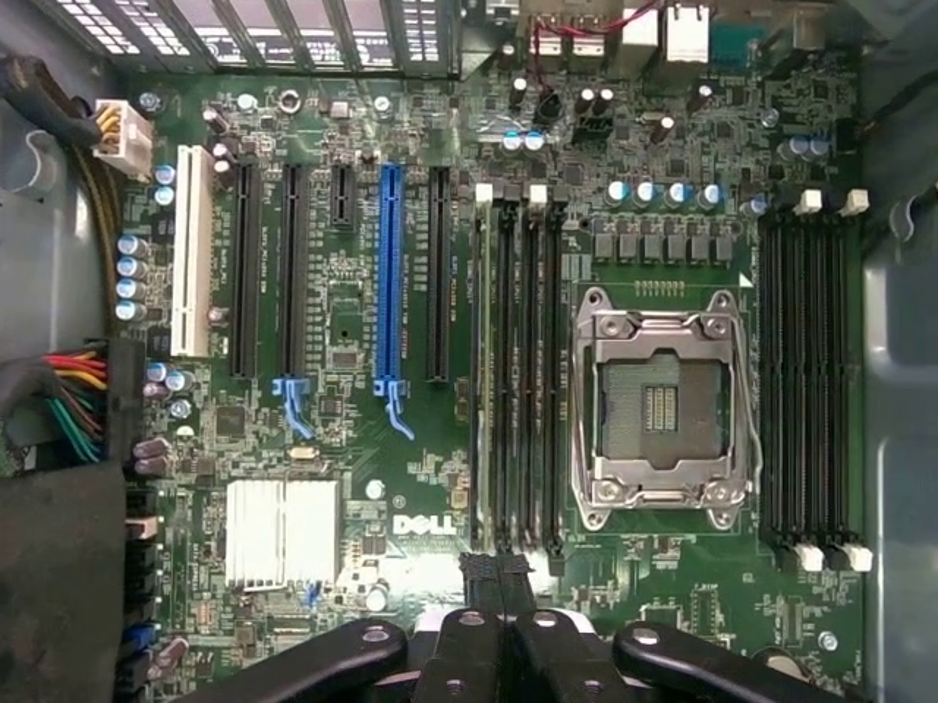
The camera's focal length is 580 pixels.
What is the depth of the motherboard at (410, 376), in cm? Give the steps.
Actual span ≈ 30.9 cm
Opposite edges: (148, 381), (859, 370)
Span in the image = sqrt((859 - 148)^2 + (381 - 370)^2) = 711 px
Distance = focal length * actual span / span in the image = 580 * 30.9 / 711 = 25.2 cm
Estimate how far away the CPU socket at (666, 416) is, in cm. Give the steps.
Actual span ≈ 8.4 cm
Opposite edges: (666, 312), (666, 507)
Span in the image = 507 - 312 = 195 px
Distance = focal length * actual span / span in the image = 580 * 8.4 / 195 = 25.0 cm
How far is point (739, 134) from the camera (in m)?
0.258
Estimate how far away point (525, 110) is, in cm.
25.6
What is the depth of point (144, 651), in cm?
24.2
